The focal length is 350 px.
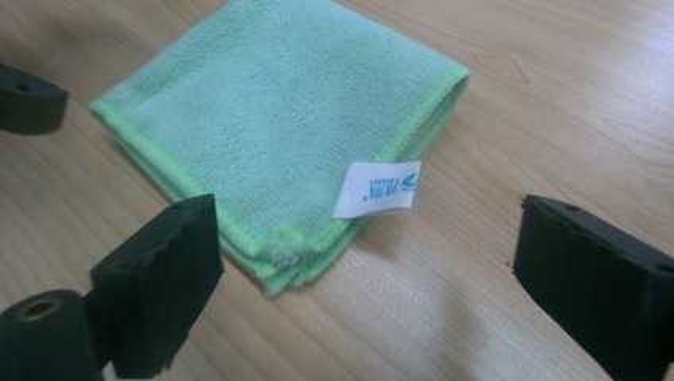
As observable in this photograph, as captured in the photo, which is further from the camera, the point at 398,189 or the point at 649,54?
the point at 649,54

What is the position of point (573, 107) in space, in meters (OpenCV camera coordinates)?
(0.116, -0.041, 0.168)

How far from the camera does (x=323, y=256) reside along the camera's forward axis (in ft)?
0.429

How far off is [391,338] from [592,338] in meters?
0.064

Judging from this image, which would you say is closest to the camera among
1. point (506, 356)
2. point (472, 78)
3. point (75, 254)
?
point (506, 356)

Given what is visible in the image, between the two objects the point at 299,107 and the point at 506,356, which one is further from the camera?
the point at 299,107

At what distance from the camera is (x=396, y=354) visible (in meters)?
0.118

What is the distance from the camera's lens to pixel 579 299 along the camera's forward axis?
7.3 cm

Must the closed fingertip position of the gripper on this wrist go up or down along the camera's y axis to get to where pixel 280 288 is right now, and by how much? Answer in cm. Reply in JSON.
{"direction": "down", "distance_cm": 2.9}

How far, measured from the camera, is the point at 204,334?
0.123m

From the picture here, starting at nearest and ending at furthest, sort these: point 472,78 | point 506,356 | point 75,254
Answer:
point 506,356, point 75,254, point 472,78

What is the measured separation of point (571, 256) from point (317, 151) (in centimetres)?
9.2

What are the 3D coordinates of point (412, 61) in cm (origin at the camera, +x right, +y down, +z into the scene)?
(3.2, -5.5, 14.6)

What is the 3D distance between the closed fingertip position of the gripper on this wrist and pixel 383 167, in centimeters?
2.2

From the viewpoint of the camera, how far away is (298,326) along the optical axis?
0.406ft

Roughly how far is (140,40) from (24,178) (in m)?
0.098

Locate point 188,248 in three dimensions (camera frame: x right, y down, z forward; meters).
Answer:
(-0.031, 0.012, 0.073)

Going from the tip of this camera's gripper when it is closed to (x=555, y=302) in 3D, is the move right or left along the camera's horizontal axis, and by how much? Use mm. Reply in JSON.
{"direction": "right", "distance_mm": 42}

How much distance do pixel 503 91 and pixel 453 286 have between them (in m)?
0.106

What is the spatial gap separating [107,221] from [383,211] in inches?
4.60

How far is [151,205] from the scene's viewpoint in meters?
0.149

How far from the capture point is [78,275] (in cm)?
13.5

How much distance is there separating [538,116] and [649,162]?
0.161 feet

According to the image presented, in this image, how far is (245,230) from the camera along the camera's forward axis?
0.404 feet

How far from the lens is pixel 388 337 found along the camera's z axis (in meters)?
0.121

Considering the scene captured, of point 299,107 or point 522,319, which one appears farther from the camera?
point 299,107

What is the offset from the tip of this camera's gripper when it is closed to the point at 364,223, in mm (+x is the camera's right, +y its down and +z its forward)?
(3, 7, 28)
